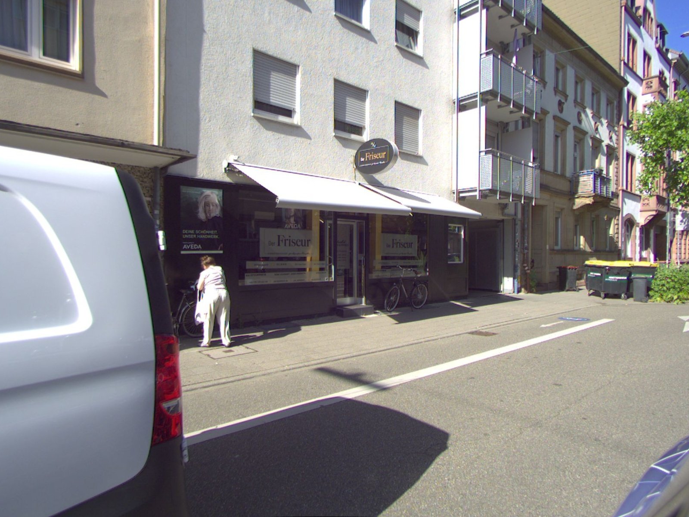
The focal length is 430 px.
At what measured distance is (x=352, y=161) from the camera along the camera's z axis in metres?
10.6

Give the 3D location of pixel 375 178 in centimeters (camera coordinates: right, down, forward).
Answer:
(80, -202, 1117)

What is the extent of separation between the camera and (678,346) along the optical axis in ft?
24.6

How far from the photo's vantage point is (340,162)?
1035 centimetres

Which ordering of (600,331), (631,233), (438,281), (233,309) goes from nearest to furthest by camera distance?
(233,309) → (600,331) → (438,281) → (631,233)

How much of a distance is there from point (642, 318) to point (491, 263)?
6.53 metres

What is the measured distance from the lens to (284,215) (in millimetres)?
9430

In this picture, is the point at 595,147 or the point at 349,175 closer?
the point at 349,175

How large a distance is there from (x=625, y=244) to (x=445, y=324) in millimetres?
21114

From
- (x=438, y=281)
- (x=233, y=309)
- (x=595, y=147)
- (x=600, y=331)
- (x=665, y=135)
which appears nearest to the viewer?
(x=233, y=309)

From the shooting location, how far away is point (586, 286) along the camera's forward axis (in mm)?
19891

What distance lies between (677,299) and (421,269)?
10.2 metres

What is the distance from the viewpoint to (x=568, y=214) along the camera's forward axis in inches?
783

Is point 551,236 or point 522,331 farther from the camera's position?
point 551,236

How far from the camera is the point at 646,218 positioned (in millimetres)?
28102

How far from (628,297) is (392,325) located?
11.4 metres

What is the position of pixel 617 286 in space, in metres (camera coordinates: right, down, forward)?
(9.85, 0.98, 16.02)

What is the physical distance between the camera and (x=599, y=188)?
64.5 feet

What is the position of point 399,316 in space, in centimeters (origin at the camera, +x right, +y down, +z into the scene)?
(131, 135, 1033)

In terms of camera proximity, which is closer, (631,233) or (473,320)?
(473,320)

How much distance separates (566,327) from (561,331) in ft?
1.76

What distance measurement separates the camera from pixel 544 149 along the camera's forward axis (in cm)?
1829

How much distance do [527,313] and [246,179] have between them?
26.5 ft
